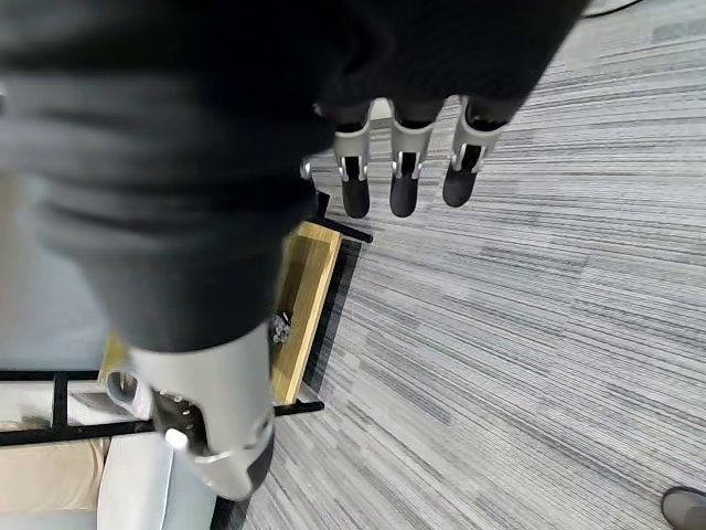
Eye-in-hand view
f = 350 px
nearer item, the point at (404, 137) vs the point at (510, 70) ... The point at (510, 70)
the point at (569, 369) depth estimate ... 58.7 cm
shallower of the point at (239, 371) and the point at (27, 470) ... The point at (239, 371)
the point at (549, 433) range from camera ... 59.1 cm
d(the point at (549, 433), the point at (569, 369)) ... 11.4 cm
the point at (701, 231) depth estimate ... 49.7 cm
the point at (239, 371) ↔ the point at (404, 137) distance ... 11.1 cm
